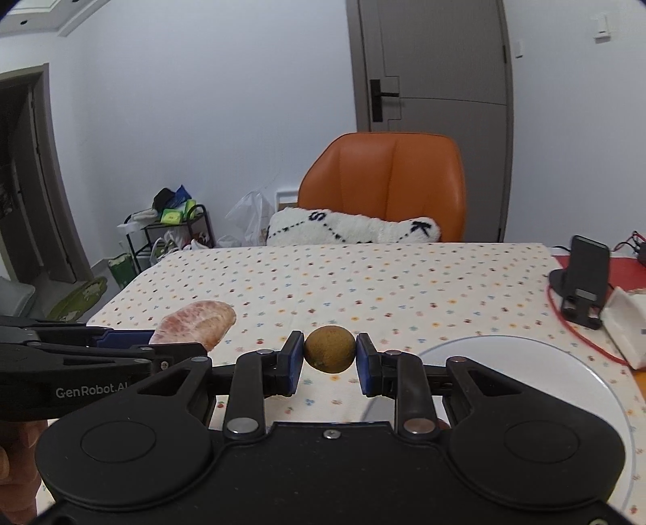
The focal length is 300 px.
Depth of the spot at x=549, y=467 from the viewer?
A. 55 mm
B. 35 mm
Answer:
B
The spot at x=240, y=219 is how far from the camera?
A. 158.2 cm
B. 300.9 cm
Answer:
A
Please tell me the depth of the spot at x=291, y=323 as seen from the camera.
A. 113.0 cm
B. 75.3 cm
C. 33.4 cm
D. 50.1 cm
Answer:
C
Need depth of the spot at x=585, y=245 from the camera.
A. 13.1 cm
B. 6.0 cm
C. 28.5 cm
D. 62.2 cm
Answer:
C
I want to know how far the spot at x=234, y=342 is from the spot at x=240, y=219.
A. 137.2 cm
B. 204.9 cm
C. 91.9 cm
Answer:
A
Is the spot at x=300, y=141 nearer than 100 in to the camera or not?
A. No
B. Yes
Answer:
B
